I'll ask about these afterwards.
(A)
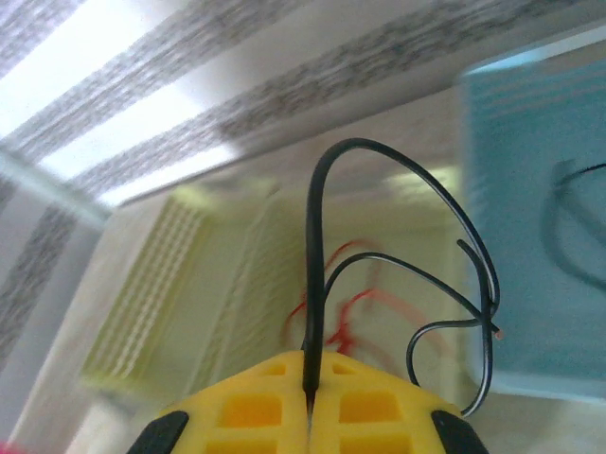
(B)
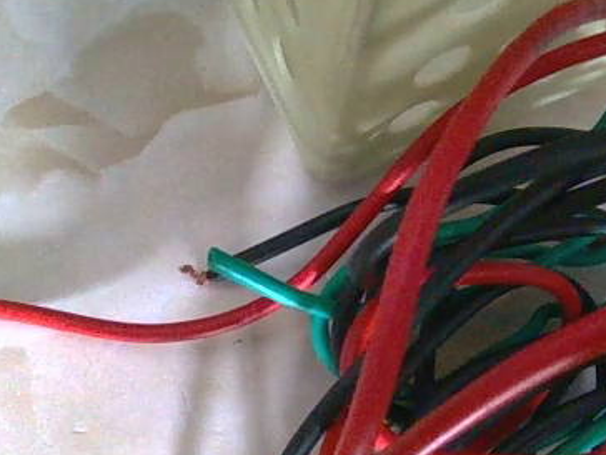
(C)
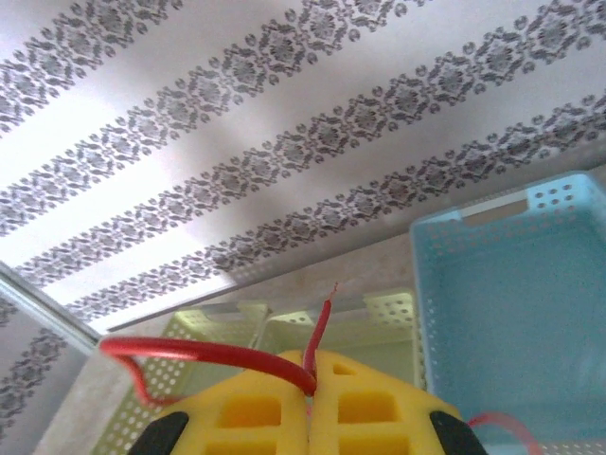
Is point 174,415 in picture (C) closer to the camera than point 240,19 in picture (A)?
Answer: yes
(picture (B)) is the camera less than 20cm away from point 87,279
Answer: yes
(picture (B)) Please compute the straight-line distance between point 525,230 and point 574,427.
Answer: 3.0cm
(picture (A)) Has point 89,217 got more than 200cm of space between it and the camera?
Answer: no
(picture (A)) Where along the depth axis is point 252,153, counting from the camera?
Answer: 65.2cm
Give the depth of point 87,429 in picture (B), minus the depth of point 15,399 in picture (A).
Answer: -58.2cm
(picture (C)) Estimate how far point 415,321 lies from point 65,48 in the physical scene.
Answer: 57.2cm
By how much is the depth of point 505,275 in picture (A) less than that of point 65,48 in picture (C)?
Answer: 17.9cm
